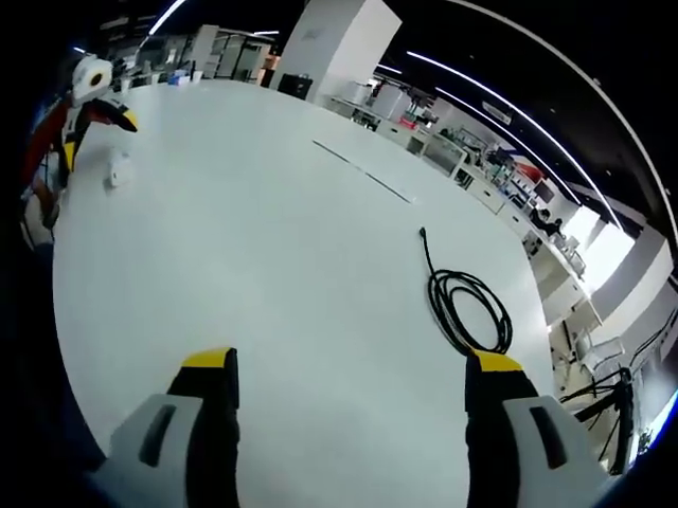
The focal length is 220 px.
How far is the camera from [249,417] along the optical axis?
102 millimetres

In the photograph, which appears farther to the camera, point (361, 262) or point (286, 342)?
point (361, 262)

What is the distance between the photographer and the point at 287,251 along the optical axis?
0.220m

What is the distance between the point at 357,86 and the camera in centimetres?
202.1

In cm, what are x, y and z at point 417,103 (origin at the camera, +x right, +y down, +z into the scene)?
(141.0, -320.4, 378.1)

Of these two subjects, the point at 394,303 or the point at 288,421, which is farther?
the point at 394,303

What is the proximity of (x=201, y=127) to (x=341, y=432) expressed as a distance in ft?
1.952

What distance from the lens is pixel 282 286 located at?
188 mm

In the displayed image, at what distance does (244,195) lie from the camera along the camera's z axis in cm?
25.6

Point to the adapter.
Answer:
(116, 167)

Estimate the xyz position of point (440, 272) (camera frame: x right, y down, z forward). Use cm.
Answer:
(12.8, 2.7, 30.2)

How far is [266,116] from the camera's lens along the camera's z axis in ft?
1.863

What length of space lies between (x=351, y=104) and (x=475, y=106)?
4424 mm

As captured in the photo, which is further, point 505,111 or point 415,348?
point 505,111

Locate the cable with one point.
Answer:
(466, 305)

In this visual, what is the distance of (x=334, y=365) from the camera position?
15.5cm

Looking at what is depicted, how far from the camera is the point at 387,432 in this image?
0.126 metres

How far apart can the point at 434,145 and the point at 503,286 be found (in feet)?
6.650

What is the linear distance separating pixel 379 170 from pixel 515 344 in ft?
1.587
